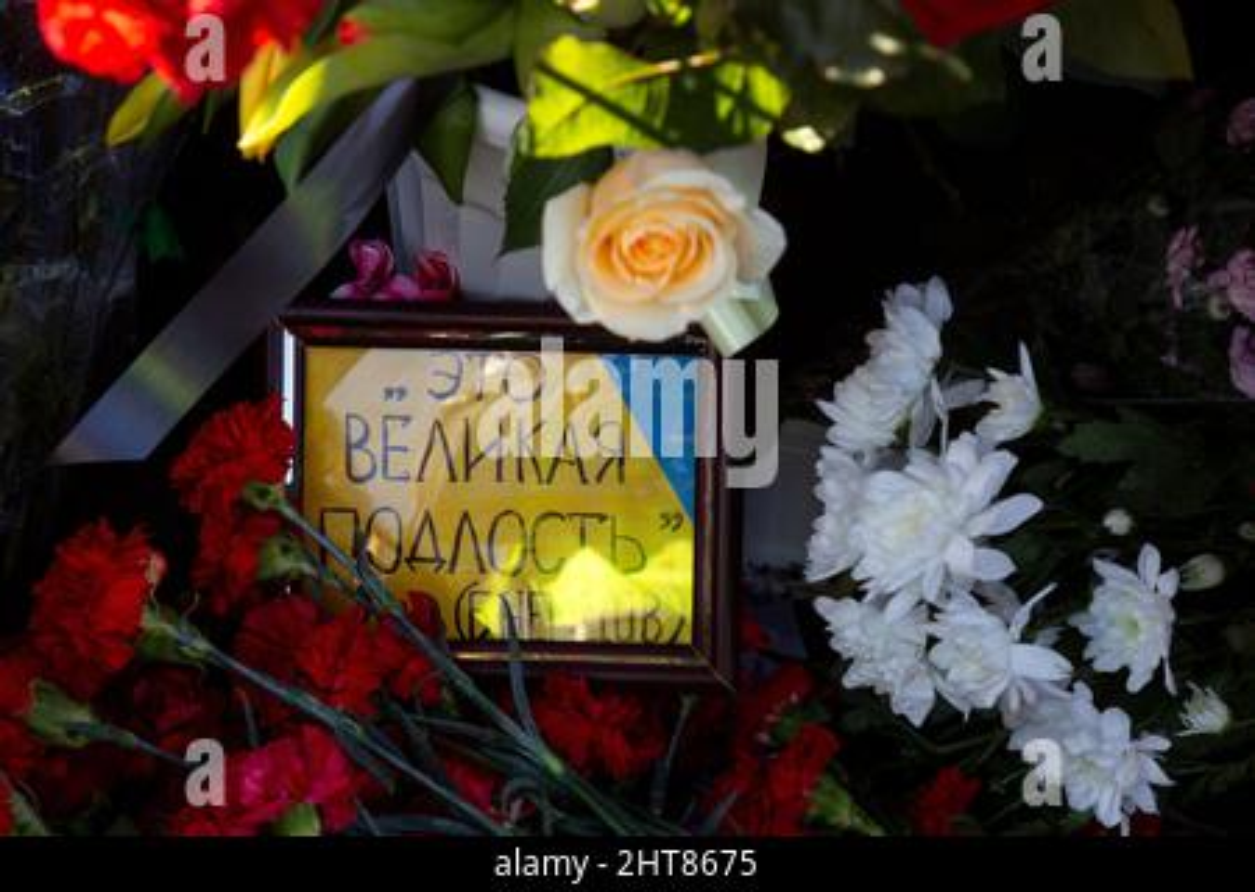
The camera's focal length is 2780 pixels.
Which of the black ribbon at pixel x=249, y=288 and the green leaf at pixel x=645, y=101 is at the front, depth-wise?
the green leaf

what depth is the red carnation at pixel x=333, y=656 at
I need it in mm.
1023 mm

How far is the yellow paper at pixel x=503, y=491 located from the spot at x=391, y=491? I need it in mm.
43 mm

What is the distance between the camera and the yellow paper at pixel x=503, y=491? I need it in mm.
1074 mm

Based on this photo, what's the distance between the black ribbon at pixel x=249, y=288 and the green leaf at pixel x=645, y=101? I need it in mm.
212 mm

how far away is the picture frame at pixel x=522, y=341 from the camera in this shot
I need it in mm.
1056 mm

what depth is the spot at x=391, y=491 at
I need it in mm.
1075 mm

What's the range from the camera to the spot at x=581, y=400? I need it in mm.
1062 mm

